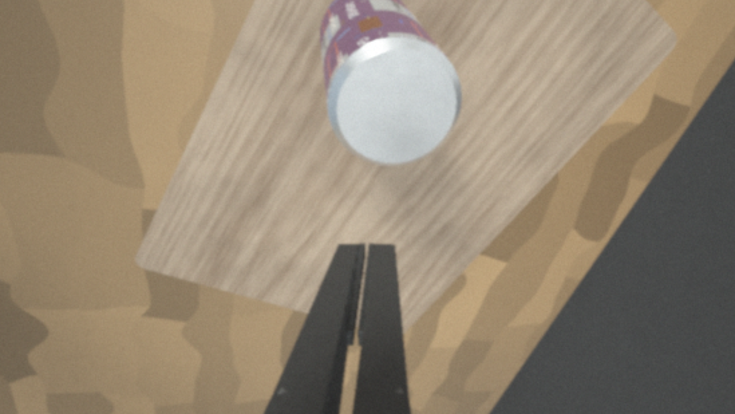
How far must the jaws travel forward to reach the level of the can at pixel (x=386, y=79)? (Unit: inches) The can at pixel (x=386, y=79) is 3.4 inches ahead.
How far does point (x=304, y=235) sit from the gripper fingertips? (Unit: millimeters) Around 274 millimeters, I'd say.
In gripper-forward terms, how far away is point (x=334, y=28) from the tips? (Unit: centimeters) Roughly 14.4 centimeters.
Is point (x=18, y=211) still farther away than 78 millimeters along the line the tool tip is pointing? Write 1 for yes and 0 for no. 1
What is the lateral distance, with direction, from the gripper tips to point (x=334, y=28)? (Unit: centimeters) Probably 2.6 centimeters left.
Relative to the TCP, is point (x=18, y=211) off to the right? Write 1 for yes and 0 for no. 0
